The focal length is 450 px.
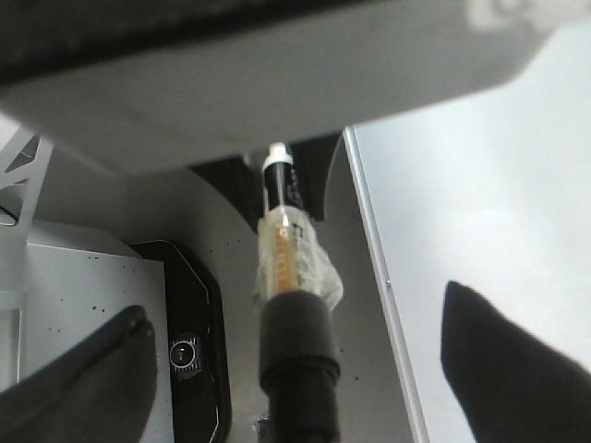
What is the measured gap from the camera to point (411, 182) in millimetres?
422

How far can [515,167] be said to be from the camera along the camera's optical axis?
33.9 centimetres

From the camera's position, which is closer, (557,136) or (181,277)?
(557,136)

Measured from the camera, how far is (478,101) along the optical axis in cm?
36.7

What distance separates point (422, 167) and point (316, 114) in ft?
1.158

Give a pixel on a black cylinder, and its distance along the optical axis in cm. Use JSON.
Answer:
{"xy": [297, 354], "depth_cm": 10.3}

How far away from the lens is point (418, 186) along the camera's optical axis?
415 millimetres

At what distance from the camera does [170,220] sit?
1191 millimetres

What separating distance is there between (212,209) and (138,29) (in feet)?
3.798

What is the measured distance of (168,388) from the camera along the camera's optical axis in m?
0.854

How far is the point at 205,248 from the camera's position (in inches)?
45.92

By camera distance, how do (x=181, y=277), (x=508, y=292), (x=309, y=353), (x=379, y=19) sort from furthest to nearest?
(x=181, y=277) > (x=508, y=292) > (x=309, y=353) > (x=379, y=19)

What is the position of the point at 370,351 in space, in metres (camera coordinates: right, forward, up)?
(0.184, 1.076, -0.331)

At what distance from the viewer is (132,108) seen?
7.0cm

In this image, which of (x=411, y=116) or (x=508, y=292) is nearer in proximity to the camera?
(x=508, y=292)

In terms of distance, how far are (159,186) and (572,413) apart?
48.19 inches

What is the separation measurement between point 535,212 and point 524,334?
26.9 cm

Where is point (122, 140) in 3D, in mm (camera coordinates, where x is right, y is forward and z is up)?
(-28, 75, 12)
